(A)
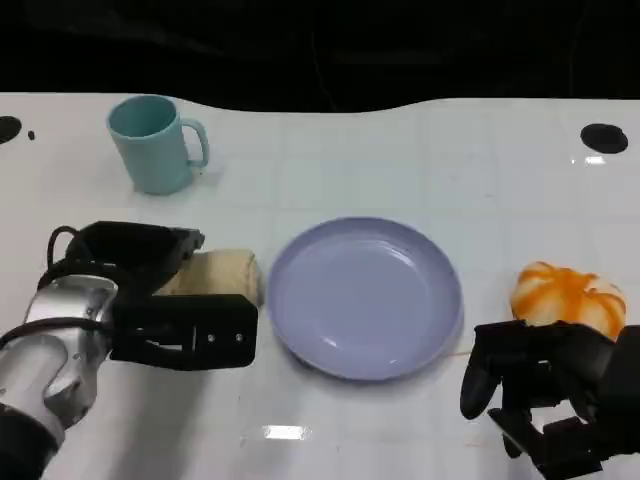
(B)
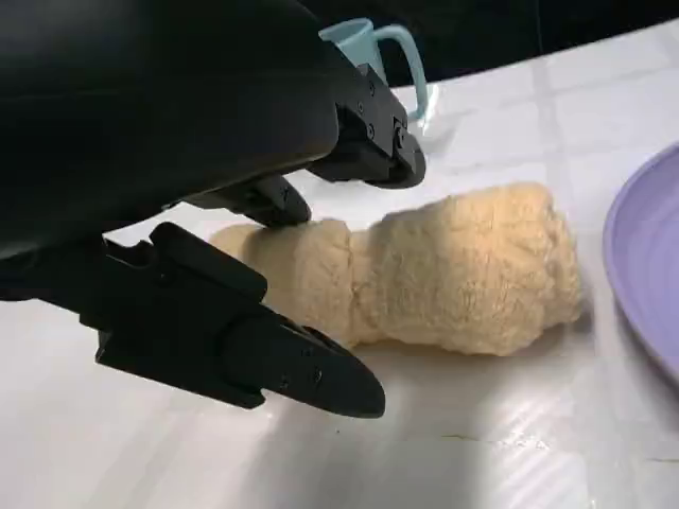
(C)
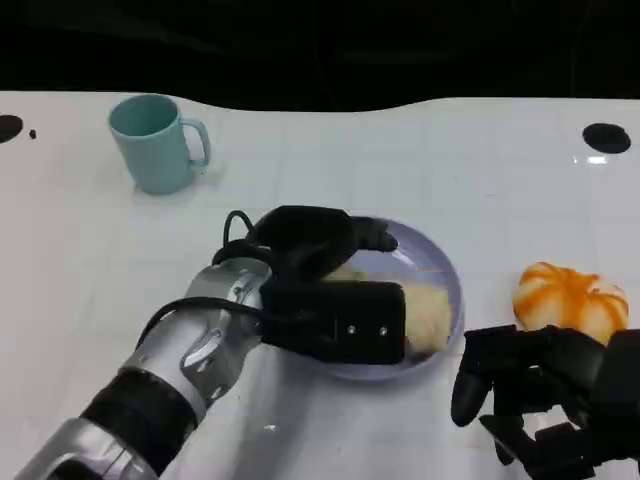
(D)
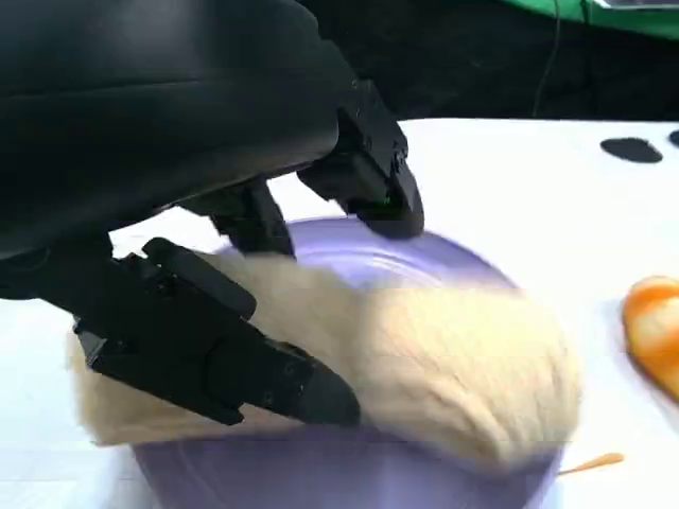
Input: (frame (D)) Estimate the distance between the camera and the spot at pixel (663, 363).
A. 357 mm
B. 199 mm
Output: B
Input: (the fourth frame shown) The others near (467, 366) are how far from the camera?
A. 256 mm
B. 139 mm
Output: B
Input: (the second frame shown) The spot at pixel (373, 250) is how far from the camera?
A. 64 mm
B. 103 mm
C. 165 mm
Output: C
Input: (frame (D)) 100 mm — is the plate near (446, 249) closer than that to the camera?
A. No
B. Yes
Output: A
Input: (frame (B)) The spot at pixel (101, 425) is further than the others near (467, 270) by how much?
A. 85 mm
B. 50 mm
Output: A
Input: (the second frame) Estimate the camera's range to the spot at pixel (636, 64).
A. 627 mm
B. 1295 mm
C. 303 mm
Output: C
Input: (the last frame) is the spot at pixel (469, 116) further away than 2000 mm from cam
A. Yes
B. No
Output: B
